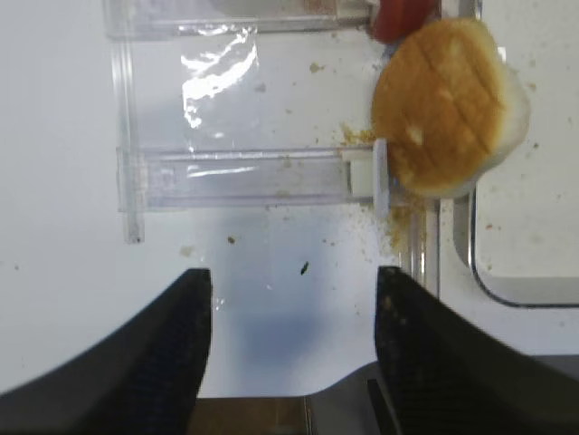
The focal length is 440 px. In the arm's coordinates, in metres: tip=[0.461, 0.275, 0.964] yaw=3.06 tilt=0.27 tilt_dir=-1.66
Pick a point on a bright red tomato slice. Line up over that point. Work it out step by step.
Bright red tomato slice: pixel (401, 17)
Spot straight below the gripper: (289, 216)
Gap right in the image ~ 0.052 m
Gap up in the image ~ 0.102 m
Image right, in the arm's axes = (cos(yaw), sin(yaw)) = (cos(3.06), sin(3.06)) = (-0.997, 0.082)
Image up, in the arm's axes = (-sin(yaw), cos(yaw)) = (-0.082, -0.997)
Move = gap right * image right + gap up * image up = 0.052 * (-0.997, 0.082) + 0.102 * (-0.082, -0.997) = (-0.060, -0.097) m
New position = tip + move = (0.461, 0.275) + (-0.060, -0.097) = (0.401, 0.178) m
Length of the move = sqrt((-0.060)**2 + (-0.097)**2) = 0.114 m
Lined up to begin with (within 0.02 m)? 0.114 >= 0.02, so no
